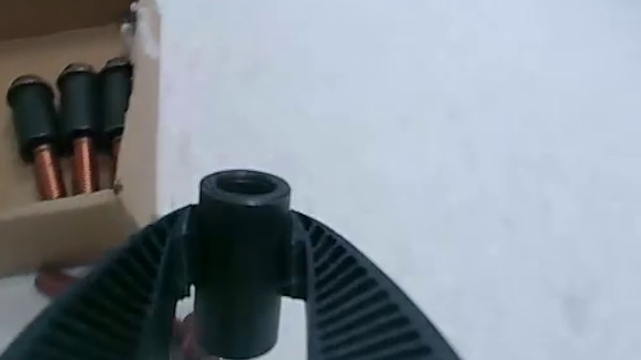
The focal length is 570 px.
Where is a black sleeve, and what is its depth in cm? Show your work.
Position in the image: (241, 267)
Opposite edges: (194, 264), (293, 264)
Span in pixels = 293 - 194 = 99 px
Actual span ~ 2.1 cm
Depth = focal length * actual span / span in pixels = 570 * 2.1 / 99 = 12.1 cm
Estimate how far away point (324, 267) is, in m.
0.11
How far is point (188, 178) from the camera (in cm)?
22.5
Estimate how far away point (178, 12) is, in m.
0.29
